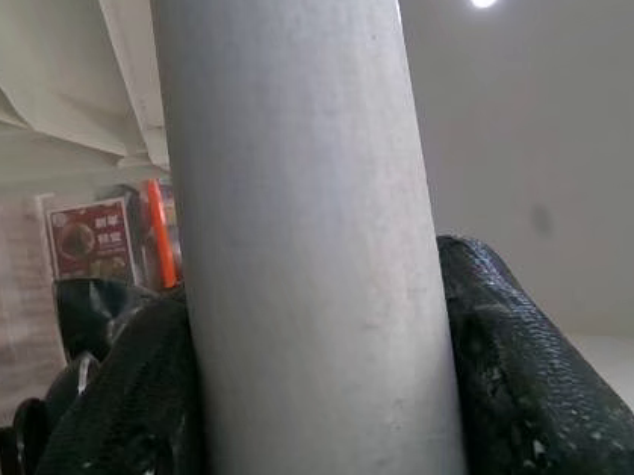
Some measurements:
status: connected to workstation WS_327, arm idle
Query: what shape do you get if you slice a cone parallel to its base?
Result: you get a circle.
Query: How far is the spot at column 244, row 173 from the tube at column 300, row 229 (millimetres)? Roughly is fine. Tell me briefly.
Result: Looks like 9mm.
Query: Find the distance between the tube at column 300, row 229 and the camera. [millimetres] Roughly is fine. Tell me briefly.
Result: Around 68mm.
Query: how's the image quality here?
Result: it's a bit soft and grainy, with the background looking blurry.
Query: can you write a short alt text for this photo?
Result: a close-up wrist-camera view of a plain grey cylinder between two black gripper fingers, with a red picture or package behind on the left.
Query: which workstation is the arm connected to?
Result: WS_327
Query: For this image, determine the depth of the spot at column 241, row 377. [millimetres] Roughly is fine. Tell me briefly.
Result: The spot at column 241, row 377 sits about 70mm away.
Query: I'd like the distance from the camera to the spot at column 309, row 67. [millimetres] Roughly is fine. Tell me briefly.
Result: Looks like 66mm.
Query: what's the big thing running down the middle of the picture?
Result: a smooth grey cylinder
